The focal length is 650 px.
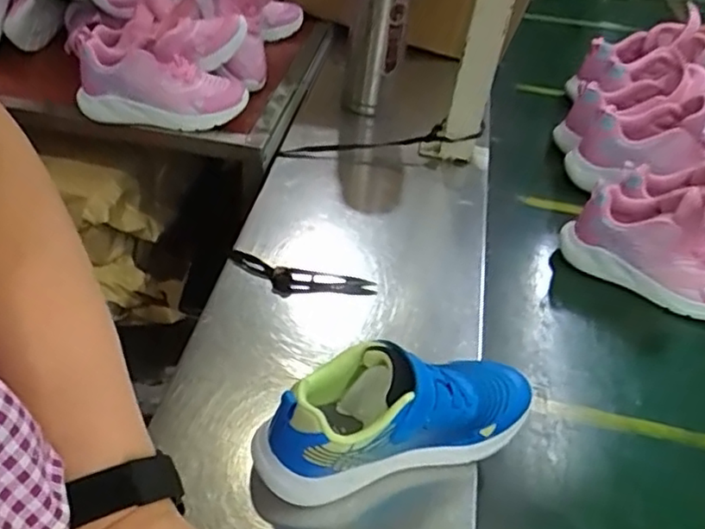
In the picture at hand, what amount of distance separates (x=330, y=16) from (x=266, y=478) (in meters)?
0.974

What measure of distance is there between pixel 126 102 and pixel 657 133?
676mm

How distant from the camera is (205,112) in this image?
0.824m

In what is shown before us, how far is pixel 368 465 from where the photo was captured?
1.498 feet

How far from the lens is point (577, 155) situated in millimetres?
903

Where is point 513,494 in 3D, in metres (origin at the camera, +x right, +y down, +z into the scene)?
(0.132, 0.191, 0.534)

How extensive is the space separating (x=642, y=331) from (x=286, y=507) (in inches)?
19.19

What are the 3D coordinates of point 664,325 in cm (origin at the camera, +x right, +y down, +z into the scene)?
(33.9, 7.1, 75.0)

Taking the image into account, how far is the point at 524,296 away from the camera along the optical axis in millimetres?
741

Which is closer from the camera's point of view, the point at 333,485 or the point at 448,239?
the point at 333,485

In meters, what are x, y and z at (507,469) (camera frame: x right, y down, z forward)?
(0.130, 0.175, 0.549)

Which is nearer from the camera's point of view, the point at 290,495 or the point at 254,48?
the point at 290,495

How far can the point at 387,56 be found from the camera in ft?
3.040

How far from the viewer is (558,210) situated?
879mm

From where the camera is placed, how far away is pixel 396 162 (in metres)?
0.879

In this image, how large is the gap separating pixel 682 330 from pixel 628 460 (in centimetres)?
21.8

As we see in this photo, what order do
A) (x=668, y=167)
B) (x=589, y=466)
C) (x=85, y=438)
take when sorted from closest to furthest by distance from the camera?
(x=85, y=438), (x=589, y=466), (x=668, y=167)

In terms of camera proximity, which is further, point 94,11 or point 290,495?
point 94,11

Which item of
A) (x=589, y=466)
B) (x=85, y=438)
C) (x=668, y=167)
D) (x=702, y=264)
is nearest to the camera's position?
(x=85, y=438)

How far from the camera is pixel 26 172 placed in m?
0.325

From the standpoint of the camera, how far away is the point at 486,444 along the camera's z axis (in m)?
0.510

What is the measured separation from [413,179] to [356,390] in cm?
42.7

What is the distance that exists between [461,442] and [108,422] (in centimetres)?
29.0
